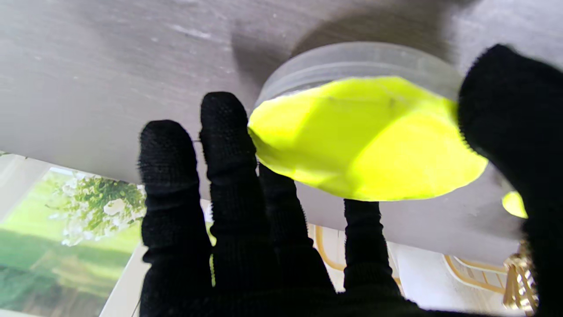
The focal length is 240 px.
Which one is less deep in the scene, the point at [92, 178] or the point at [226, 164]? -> The point at [226, 164]
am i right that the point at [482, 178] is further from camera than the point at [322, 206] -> No
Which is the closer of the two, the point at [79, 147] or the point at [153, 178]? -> The point at [153, 178]
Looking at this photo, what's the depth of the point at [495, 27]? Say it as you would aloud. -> Seven centimetres
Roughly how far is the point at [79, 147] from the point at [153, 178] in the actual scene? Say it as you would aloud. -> Thirty centimetres
